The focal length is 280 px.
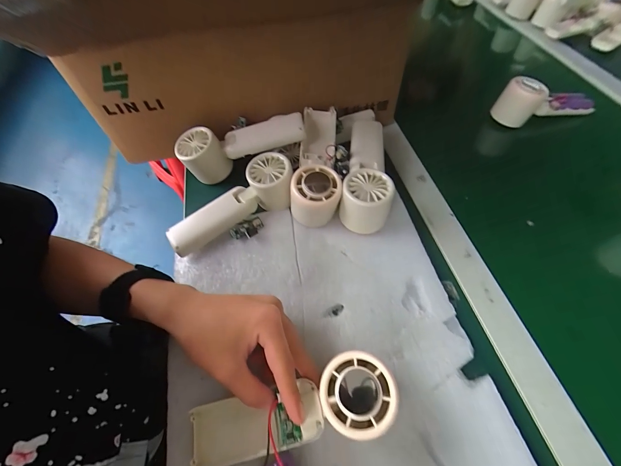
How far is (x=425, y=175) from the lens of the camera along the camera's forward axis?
15.30 inches

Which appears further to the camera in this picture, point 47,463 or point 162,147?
point 162,147

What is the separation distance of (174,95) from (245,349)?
0.991 feet

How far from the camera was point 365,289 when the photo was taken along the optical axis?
0.298 m

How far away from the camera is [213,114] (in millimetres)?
360

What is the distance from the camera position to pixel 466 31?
102.1 centimetres

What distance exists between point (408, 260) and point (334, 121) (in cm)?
21.2

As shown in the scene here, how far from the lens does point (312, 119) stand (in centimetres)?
38.4

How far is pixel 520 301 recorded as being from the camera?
537 mm

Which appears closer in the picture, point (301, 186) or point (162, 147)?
point (301, 186)

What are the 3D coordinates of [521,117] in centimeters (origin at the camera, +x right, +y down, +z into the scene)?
(33.7, -18.4, 44.4)

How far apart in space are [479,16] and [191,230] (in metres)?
1.058

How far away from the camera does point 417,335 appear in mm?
269

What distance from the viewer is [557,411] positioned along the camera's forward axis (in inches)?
9.22

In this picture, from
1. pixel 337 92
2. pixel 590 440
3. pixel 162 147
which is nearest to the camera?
pixel 590 440

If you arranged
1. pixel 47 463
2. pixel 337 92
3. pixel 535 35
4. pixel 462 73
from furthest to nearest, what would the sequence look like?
pixel 462 73 → pixel 535 35 → pixel 337 92 → pixel 47 463

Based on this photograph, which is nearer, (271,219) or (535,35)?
(271,219)

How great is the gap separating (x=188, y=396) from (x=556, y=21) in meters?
0.947

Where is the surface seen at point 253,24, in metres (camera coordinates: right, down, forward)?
(-0.057, -0.205, 0.274)

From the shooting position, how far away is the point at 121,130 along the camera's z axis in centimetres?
36.2

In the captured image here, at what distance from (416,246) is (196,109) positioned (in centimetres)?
32.0

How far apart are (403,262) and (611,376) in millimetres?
484

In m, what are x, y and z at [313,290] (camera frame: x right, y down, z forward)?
(0.003, 0.061, 0.297)
